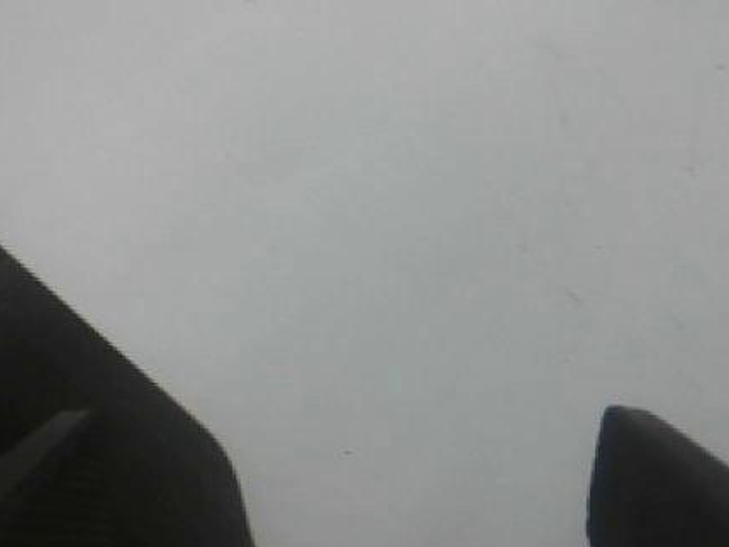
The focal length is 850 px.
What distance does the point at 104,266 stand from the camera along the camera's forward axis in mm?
347

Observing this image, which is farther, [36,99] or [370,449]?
[36,99]

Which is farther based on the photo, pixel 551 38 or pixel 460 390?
pixel 551 38

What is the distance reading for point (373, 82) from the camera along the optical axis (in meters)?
0.37

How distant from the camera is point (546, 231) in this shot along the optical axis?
0.36 metres

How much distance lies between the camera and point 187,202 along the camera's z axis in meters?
0.35

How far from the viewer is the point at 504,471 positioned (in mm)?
331

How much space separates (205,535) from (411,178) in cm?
16.5

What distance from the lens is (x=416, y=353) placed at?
0.34 m

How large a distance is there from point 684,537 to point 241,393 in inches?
10.02

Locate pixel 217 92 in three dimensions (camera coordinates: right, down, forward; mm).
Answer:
(-64, -80, 368)

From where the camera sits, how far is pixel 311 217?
13.94 inches

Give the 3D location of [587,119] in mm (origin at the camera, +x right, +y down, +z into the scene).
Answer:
(97, -67, 370)

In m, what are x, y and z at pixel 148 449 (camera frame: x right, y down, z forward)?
(-0.083, 0.068, 0.328)

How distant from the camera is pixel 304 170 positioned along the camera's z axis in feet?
1.18

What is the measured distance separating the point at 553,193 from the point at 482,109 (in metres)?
0.05

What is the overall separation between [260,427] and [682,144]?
21.5 cm

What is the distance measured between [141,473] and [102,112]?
15.4cm

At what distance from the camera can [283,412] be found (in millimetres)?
334
